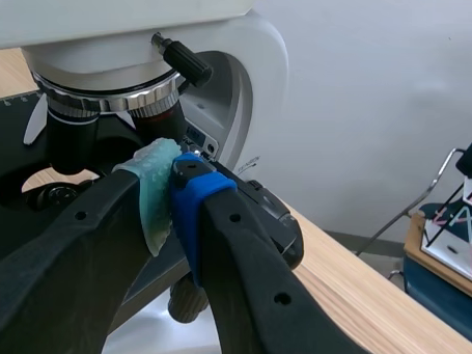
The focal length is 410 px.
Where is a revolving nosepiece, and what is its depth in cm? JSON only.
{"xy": [105, 92], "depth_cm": 15.7}
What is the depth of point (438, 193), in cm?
126.6
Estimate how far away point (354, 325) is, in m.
0.410
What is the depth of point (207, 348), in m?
0.305
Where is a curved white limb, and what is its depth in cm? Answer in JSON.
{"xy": [266, 80], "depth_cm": 22.3}
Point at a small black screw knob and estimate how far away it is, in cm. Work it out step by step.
Pixel: (181, 58)
Opposite edges: (152, 37), (207, 81)
Apparent size = √((207 − 152)² + (81 − 37)²) = 70 px
Physical size ≈ 2.5 cm
Depth = focal length × physical size ÷ apparent size = 410 × 2.5 ÷ 70 = 14.6 cm
